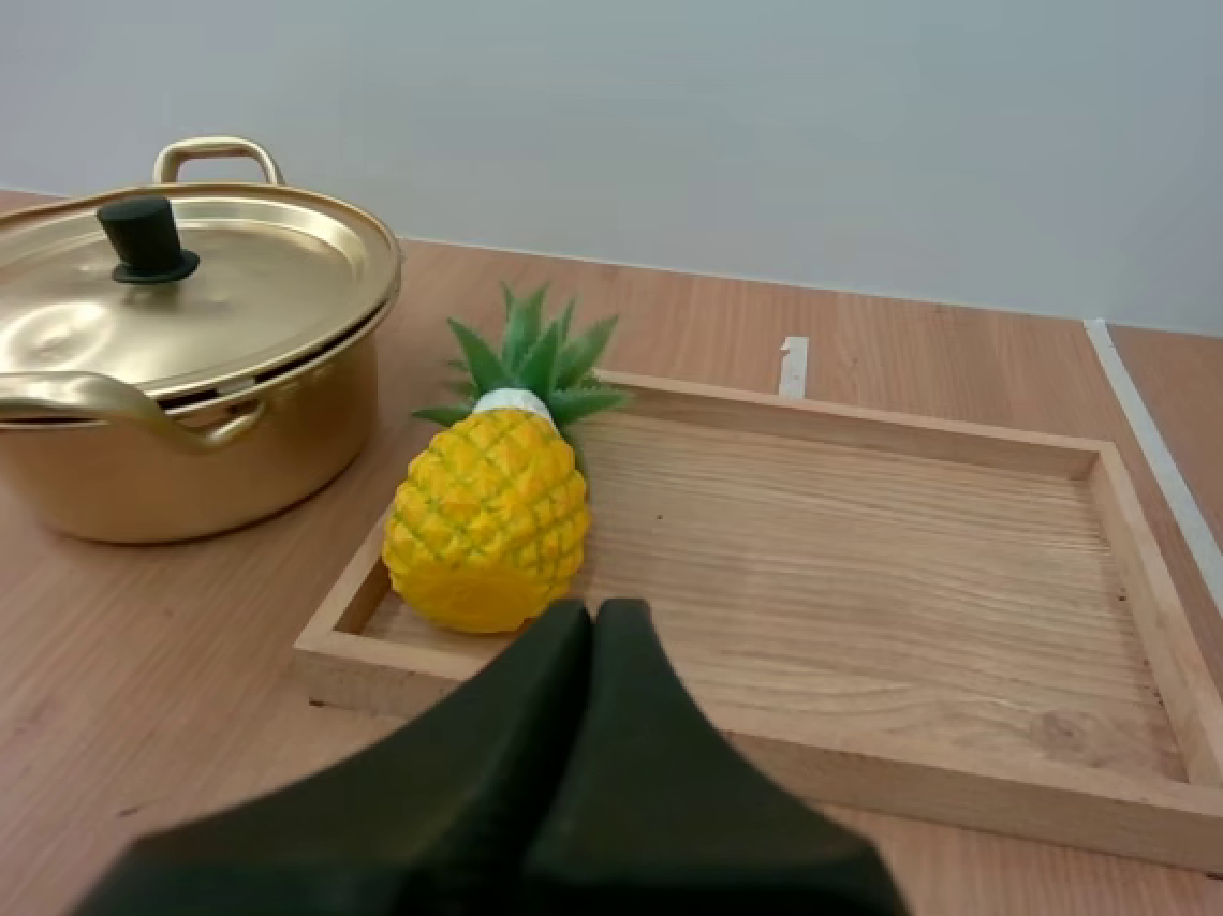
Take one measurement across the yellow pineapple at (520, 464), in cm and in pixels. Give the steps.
Actual size ~ 4.7 cm
Edges: (432, 440), (585, 482)
Size in pixels = sqrt((585 - 432)**2 + (482 - 440)**2) = 159 px
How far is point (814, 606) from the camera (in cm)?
27.7
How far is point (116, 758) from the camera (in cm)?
22.9
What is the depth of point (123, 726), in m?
0.237
